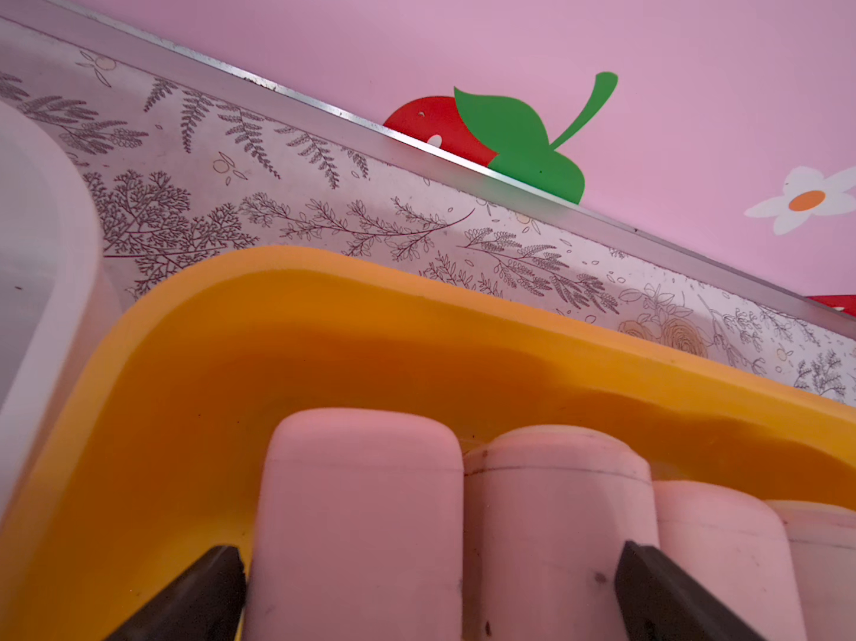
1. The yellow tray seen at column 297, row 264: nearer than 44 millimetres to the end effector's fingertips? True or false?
False
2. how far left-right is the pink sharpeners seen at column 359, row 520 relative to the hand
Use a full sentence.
The horizontal offset in the image from the tool tip to the pink sharpeners seen at column 359, row 520 is 15 millimetres left.
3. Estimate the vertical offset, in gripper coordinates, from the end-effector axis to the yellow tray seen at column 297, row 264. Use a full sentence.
The TCP, moving up or down in the gripper's frame to center on the yellow tray seen at column 297, row 264, needs to go 54 millimetres up.
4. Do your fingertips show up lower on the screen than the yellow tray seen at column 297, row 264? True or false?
True.
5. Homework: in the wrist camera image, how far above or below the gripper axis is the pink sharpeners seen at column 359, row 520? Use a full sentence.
In the gripper's frame, the pink sharpeners seen at column 359, row 520 sits relative to its pointing line, up or down, at 18 millimetres up.
